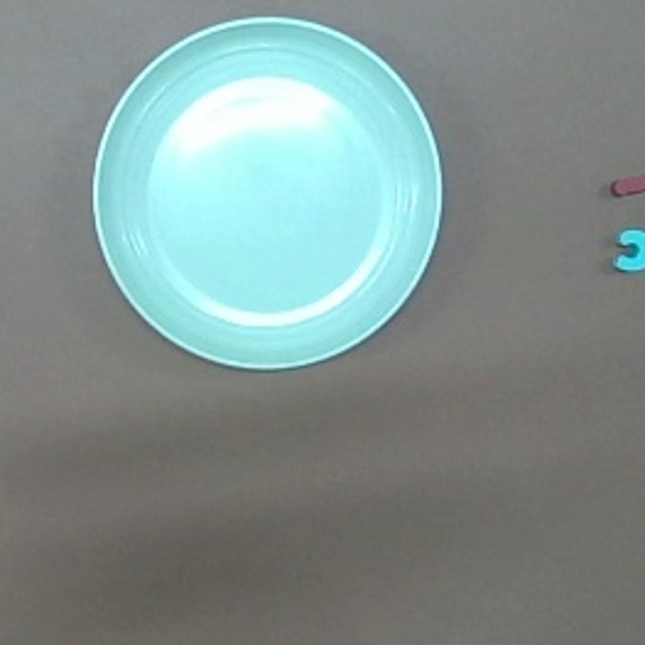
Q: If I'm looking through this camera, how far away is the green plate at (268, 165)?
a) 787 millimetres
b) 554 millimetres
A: b) 554 millimetres
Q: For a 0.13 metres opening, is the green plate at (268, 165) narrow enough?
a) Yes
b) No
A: b) No
